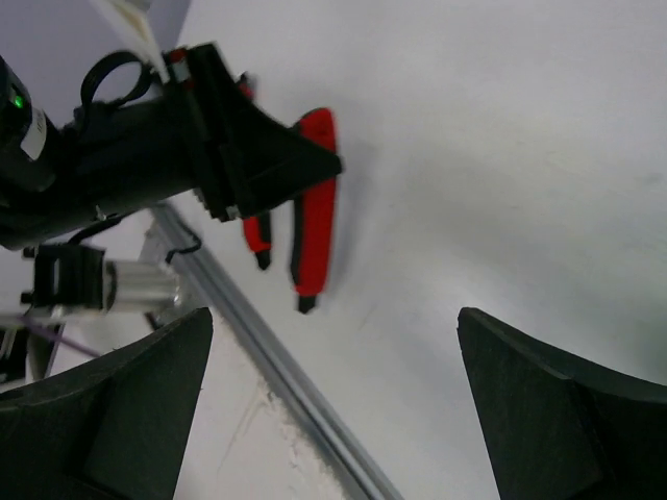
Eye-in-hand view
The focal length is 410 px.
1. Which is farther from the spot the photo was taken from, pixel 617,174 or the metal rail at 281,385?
The metal rail at 281,385 is further.
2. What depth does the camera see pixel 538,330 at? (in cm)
24.7 cm, roughly.
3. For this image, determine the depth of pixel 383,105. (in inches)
13.4 in or so.
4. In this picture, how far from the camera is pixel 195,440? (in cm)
47.7 cm from the camera.
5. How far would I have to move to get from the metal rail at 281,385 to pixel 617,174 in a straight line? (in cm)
Looks like 31.6 cm.
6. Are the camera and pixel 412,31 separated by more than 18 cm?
yes
